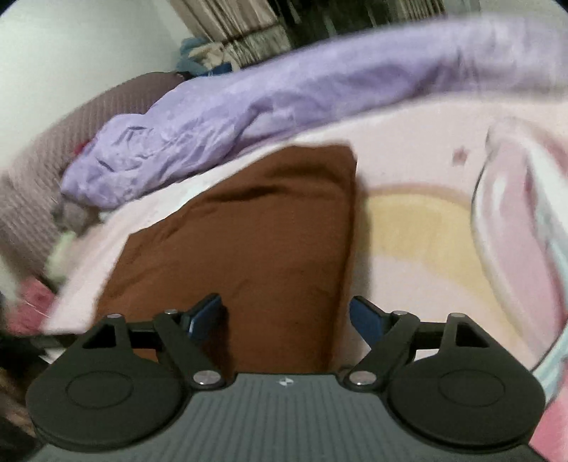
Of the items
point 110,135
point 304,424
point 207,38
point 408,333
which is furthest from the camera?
point 207,38

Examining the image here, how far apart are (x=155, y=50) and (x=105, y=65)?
2.006ft

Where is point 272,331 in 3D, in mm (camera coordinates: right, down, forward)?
(-7, 47, 131)

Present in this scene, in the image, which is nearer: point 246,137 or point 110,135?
point 246,137

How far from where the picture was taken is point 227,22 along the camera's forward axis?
169.3 cm

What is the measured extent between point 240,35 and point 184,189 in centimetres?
205.1

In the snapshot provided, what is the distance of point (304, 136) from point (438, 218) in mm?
315

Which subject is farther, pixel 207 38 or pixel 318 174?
pixel 207 38

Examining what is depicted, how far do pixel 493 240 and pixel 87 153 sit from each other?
126.5 centimetres

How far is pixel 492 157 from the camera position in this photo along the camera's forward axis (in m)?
0.242

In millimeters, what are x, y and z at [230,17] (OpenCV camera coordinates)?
(-473, -1906, 1651)

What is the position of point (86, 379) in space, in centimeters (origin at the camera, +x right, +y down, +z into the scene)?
(-4.9, 3.5, 4.4)

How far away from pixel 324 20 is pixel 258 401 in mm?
3554

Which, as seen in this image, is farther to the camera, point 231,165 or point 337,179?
point 231,165

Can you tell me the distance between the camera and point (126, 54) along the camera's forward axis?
153.8 centimetres

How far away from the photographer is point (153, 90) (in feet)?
5.008

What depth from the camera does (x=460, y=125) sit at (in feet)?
0.992

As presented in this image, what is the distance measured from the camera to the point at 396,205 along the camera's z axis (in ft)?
0.873

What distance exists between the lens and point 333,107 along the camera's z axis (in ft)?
1.515

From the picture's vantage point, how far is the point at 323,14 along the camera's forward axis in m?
2.295

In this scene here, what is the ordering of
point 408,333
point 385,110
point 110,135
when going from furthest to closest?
point 110,135, point 385,110, point 408,333

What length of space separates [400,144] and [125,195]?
0.752 m

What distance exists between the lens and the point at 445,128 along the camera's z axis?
0.313 m
